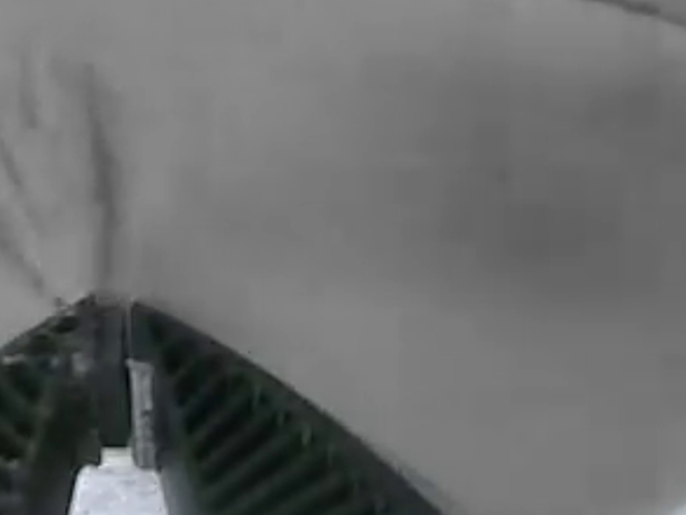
Between the surface at 668,62 and the surface at 408,277, what's the distance?
=> 43 mm
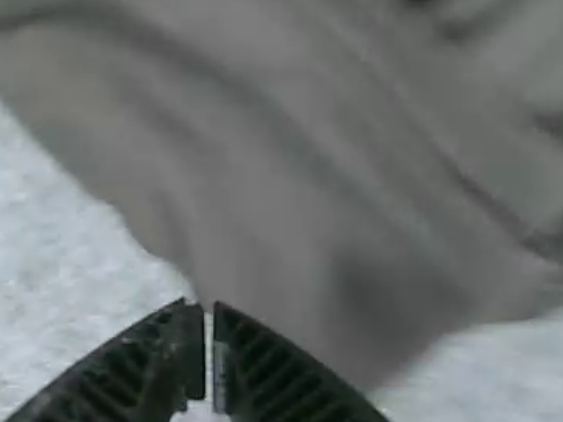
Between the surface at 466,421 and the surface at 137,261, what's the distance?
=> 104 mm
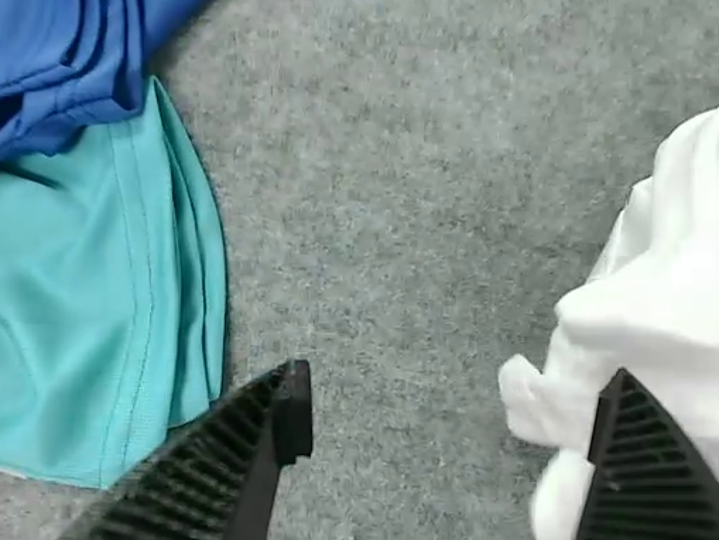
Between the surface at 30,50 and the surface at 519,17, what's the distance?
=> 177 mm
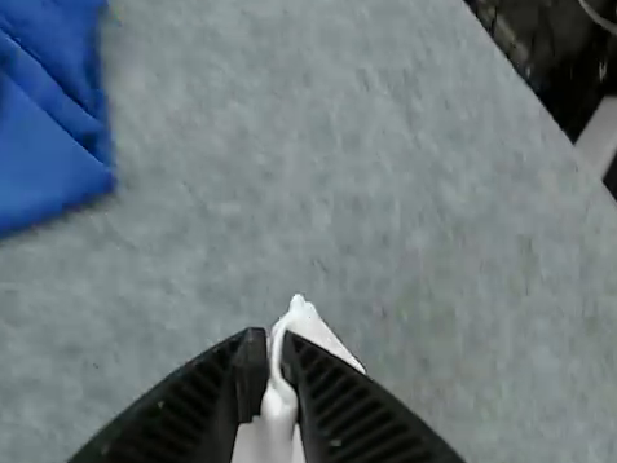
Between the surface at 135,110 and the surface at 415,261, what's the distance?
=> 157 mm
